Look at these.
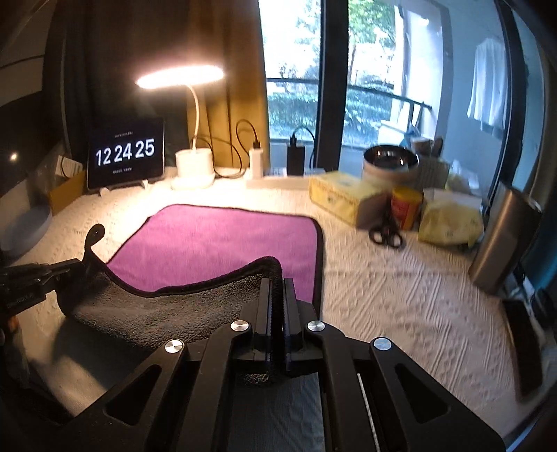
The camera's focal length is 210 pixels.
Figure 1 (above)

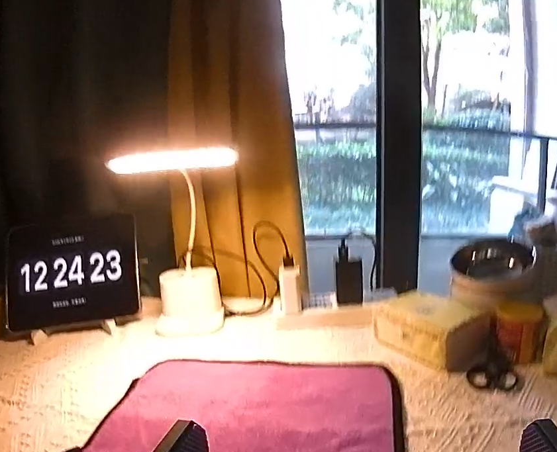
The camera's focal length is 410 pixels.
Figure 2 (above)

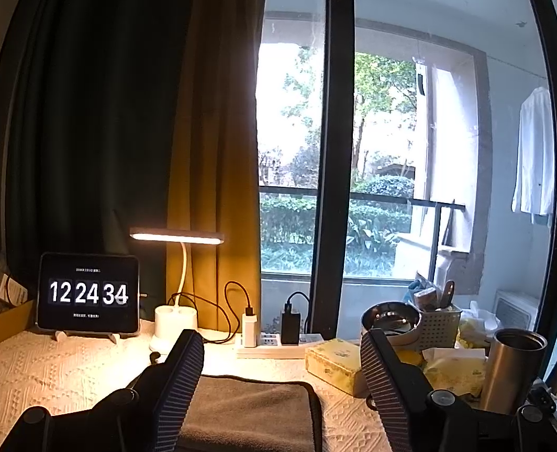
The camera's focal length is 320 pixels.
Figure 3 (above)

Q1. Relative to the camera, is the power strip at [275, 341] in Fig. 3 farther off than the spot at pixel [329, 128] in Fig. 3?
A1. No

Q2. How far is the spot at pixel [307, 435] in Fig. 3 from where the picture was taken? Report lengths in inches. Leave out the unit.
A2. 14.3

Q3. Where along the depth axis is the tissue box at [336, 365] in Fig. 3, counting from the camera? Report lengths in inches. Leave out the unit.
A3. 19.8

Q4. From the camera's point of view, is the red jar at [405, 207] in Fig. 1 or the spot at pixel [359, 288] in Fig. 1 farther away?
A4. red jar at [405, 207] in Fig. 1

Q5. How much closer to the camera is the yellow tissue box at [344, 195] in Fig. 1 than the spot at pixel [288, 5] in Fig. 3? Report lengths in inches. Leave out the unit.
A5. 18.2

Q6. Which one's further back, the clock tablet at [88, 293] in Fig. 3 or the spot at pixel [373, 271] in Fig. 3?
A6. spot at pixel [373, 271] in Fig. 3

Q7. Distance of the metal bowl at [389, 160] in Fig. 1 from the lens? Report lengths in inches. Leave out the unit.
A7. 15.3

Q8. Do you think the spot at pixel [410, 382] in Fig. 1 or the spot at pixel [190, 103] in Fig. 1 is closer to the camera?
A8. spot at pixel [410, 382] in Fig. 1

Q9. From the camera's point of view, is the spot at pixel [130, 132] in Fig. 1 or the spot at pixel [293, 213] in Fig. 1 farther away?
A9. spot at pixel [130, 132] in Fig. 1

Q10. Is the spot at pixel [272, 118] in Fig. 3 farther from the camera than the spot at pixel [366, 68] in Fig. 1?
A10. No

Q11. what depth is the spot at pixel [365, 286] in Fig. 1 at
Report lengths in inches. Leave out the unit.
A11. 9.2

